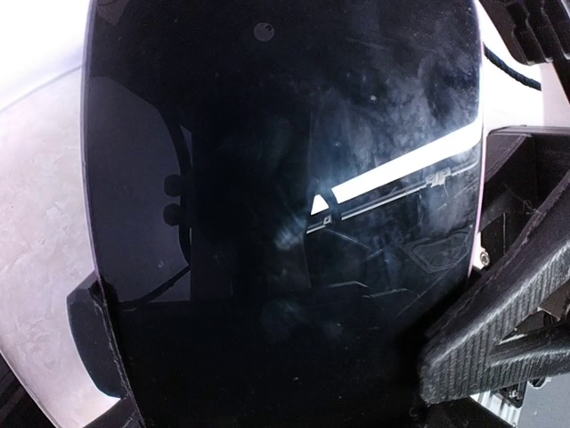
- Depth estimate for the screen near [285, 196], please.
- 1.9 inches
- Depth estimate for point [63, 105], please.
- 12.6 inches
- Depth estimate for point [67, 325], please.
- 8.3 inches
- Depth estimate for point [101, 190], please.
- 1.8 inches
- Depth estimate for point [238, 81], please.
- 1.7 inches
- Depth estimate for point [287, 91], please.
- 1.8 inches
